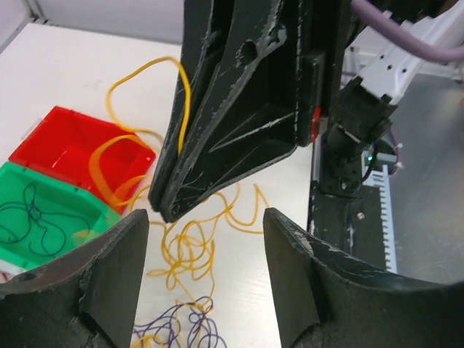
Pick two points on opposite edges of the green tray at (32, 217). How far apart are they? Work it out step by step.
Physical size ~ 12.1 cm
Edges: (16, 264), (52, 179)
Apparent size = sqrt((52 - 16)**2 + (264 - 179)**2) = 92 px
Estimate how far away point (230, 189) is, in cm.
52.7
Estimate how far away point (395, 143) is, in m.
0.575
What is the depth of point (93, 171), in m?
0.520
